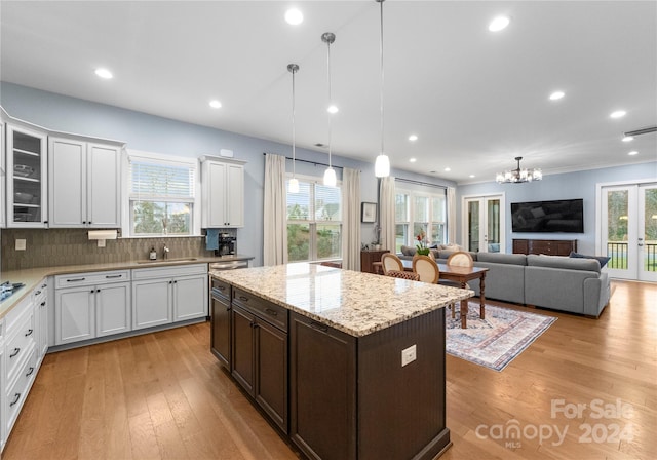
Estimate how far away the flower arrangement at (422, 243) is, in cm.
400.2
